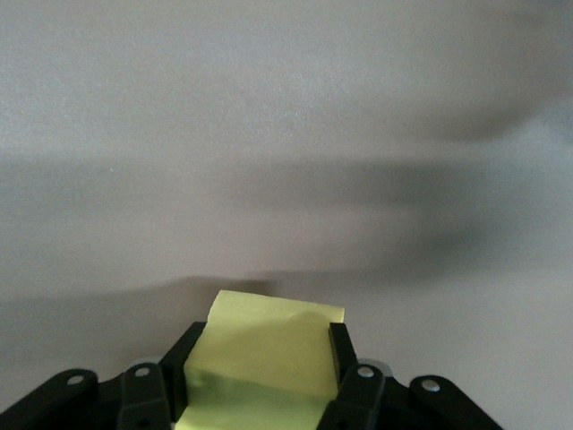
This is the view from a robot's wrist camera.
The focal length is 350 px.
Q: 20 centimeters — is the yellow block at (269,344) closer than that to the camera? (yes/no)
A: yes
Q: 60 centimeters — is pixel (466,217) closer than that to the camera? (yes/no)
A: yes
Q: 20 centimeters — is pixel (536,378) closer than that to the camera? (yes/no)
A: no
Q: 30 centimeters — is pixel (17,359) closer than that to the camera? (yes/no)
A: yes
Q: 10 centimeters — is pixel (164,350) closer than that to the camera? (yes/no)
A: no
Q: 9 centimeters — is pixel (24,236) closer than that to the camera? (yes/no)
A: no
